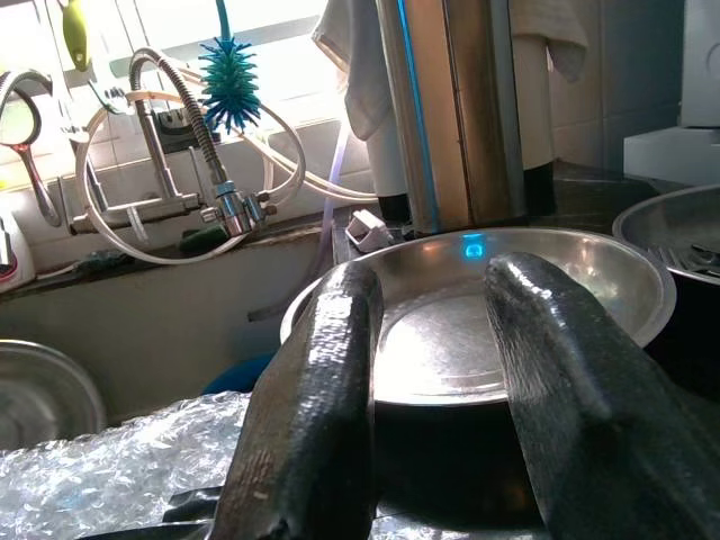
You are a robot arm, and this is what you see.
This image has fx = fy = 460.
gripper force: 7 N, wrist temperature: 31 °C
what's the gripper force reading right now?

7 N

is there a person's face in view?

no, there isn't

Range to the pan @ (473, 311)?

27 cm

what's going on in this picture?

a gripper with two dark fingers is reaching toward a shallow round metal dish on a kitchen counter, with a sink area and a hose faucet by the window.

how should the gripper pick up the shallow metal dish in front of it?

pinch it by the rim and keep it level

